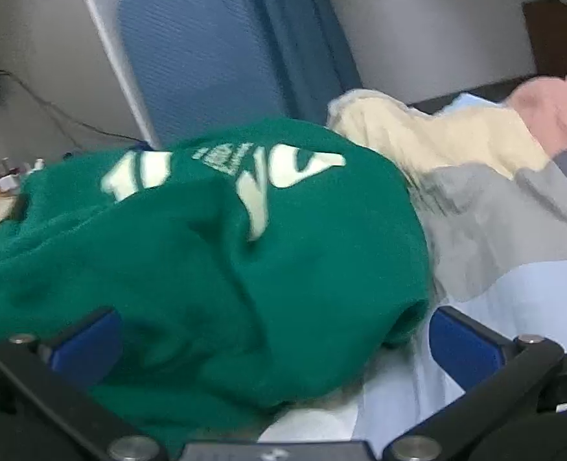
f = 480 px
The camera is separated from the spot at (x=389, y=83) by 81.5 inches.
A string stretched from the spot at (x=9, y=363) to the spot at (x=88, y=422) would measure 1.0 inches.
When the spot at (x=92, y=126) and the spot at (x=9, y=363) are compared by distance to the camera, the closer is the spot at (x=9, y=363).
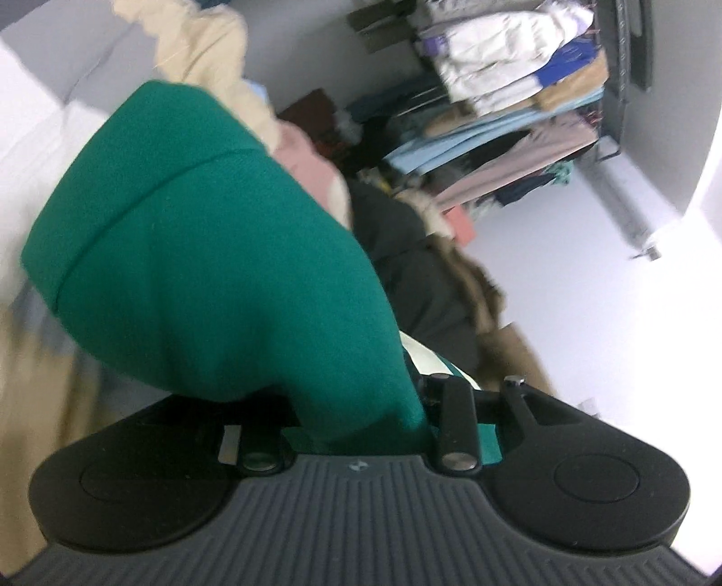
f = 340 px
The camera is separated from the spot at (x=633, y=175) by 60.4 inches.
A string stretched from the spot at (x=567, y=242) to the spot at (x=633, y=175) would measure 27.2 inches.
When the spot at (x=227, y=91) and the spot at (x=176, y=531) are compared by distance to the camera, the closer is the spot at (x=176, y=531).
